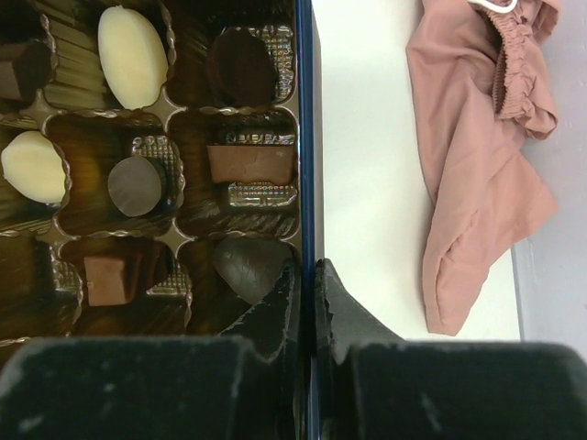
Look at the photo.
how far away is the spot at [453, 106] from the camera in this shot
Say it as you would aloud.
Answer:
Thirty-nine centimetres.
How distant is the spot at [415, 36] from the spot at [6, 182]? Say it as you would aloud.
Answer:
Thirty-five centimetres.
Compare the depth of the spot at [415, 36] and the spot at [20, 130]; which is closer to the camera?
Answer:
The spot at [20, 130].
Which is closer: the spot at [70, 401], the spot at [6, 182]?
Answer:
The spot at [70, 401].
How much distance lies between the spot at [70, 401] and the spot at [433, 168], point to point? Say it as you would aloud.
Answer:
Forty-one centimetres.
From where this photo was taken, how far away is the spot at [530, 170]? Say it as you would aloud.
Answer:
Forty-seven centimetres.
